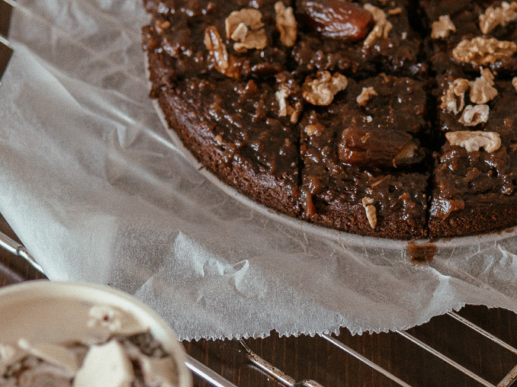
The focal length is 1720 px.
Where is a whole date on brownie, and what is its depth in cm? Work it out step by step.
Location: (378, 148)
Edge pixels: (339, 144), (422, 151)
Size in pixels = sqrt((422 - 339)^2 + (151 - 144)^2) = 83 px
True size: about 3.8 cm
Depth = focal length * true size / size in pixels = 1720 * 3.8 / 83 = 78.7 cm
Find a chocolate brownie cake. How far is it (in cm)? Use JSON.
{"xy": [412, 70], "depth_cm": 82.3}
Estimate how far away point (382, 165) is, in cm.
78.2
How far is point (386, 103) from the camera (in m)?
0.804
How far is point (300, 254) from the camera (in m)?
0.774
